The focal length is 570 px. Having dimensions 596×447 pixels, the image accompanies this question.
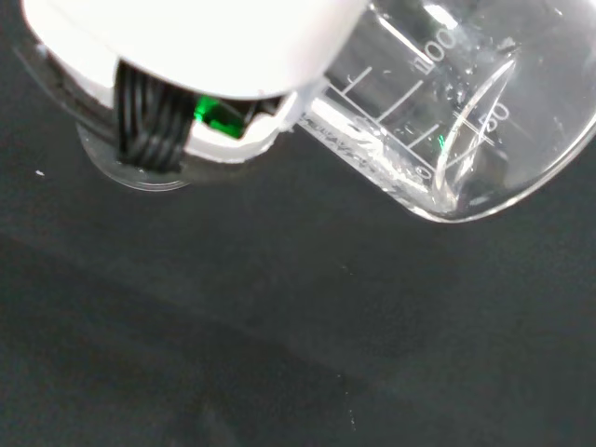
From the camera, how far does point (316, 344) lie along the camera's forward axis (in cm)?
25.8

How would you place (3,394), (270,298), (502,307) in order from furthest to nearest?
(502,307) → (270,298) → (3,394)

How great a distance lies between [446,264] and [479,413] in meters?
0.07

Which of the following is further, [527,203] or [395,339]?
[527,203]

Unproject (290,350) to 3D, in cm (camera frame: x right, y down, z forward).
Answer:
(-0.5, 5.6, 25.4)

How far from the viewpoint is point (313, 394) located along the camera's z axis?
9.91 inches

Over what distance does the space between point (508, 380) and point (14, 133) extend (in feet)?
0.84

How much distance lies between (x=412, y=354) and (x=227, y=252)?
9.9 cm

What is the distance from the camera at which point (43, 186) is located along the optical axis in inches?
9.60

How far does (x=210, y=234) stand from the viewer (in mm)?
259

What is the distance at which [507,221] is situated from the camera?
30.6cm

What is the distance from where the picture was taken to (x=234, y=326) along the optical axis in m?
0.25

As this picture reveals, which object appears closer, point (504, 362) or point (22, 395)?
point (22, 395)

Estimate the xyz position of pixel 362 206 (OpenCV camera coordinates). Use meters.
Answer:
(0.031, -0.009, 0.284)

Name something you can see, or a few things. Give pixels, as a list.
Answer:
- held beaker (456, 121)

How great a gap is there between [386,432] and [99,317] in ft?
0.44

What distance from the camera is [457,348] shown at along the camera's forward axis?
0.28 m

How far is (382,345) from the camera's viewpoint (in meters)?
0.27
